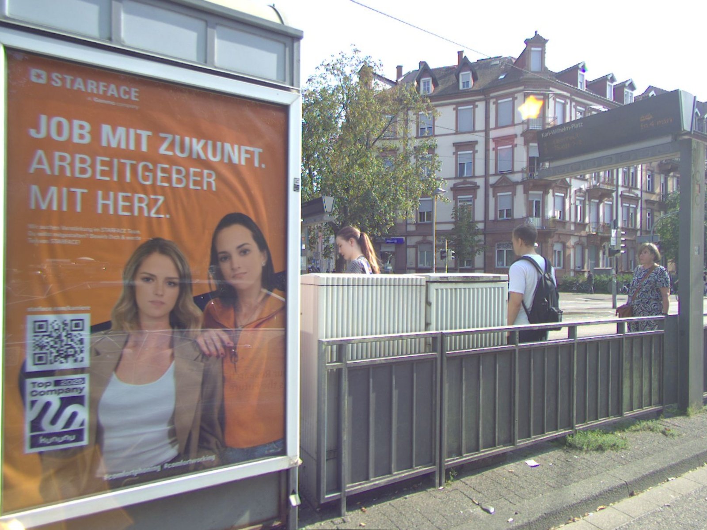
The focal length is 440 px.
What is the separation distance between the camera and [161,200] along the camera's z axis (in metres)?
1.93

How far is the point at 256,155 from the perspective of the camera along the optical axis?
7.12 feet

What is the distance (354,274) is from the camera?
3.15 m

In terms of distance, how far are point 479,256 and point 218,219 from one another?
35.7 metres

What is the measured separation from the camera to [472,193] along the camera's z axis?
36.2 m

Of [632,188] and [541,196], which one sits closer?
[541,196]

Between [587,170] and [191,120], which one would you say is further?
[587,170]

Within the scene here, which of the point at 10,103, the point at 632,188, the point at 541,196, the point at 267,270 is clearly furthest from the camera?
the point at 632,188

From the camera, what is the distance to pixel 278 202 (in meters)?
2.18

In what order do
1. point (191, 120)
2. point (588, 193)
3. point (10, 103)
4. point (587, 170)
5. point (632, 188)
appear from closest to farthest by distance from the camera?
point (10, 103) → point (191, 120) → point (587, 170) → point (588, 193) → point (632, 188)

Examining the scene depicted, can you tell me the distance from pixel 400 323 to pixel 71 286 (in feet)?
5.84

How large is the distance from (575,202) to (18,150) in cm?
4082

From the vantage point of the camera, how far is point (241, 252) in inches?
83.3

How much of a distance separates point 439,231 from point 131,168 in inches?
1430

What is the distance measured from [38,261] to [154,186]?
53 centimetres

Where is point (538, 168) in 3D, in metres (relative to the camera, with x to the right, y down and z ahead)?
(2.43, -1.21, 5.77)

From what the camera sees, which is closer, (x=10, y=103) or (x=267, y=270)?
(x=10, y=103)

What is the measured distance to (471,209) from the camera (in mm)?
36226

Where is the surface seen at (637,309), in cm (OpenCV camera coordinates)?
(355, 54, 549)

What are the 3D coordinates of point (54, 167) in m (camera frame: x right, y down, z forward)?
(-1.21, -0.38, 1.74)

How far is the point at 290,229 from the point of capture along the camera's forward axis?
2.19 meters

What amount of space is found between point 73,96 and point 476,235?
36.2m

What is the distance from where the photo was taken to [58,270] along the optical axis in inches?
67.8
